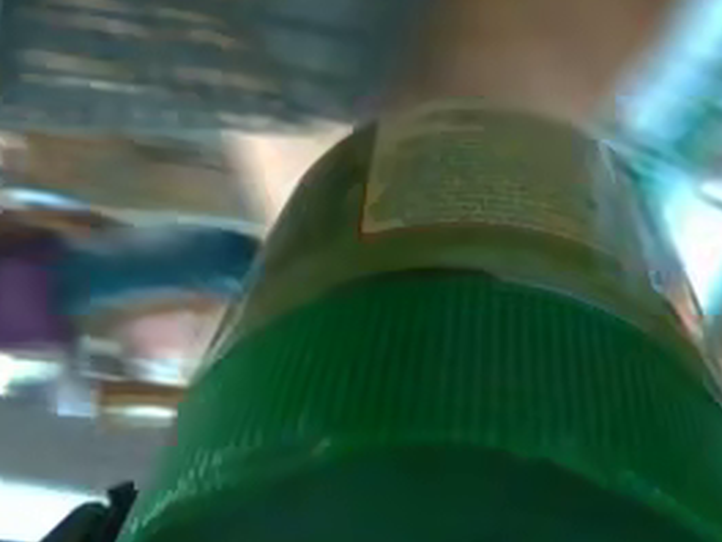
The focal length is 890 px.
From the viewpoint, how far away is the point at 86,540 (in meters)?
0.09

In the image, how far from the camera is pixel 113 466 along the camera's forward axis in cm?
45.4

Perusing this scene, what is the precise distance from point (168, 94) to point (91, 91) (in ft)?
0.16

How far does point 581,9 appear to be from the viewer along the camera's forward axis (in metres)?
0.47

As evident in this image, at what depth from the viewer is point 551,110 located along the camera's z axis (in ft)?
1.58

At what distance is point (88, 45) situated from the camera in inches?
21.62

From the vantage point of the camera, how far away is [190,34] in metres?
0.57

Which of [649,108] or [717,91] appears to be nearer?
[717,91]

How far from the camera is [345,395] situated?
7.2cm

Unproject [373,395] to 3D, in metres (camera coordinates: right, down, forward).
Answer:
(0.001, 0.010, 0.072)

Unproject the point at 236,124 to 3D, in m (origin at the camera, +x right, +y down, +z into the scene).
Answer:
(-0.086, -0.103, 0.627)

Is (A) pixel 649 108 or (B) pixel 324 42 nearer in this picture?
(A) pixel 649 108

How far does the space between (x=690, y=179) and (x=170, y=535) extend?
322 mm

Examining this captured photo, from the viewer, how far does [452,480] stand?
0.07 m

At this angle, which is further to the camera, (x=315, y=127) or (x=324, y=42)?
(x=315, y=127)

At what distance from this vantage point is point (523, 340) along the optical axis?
0.08 m

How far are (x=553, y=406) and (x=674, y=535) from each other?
1.3 centimetres

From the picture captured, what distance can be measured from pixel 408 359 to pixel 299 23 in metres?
0.55

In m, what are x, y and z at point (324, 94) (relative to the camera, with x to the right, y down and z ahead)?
(-0.025, -0.126, 0.634)

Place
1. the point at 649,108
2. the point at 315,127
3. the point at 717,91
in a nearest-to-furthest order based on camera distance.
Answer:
1. the point at 717,91
2. the point at 649,108
3. the point at 315,127

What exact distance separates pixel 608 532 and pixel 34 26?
1.729ft

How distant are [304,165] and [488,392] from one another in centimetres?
69.3

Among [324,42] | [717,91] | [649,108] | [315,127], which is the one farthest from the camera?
[315,127]
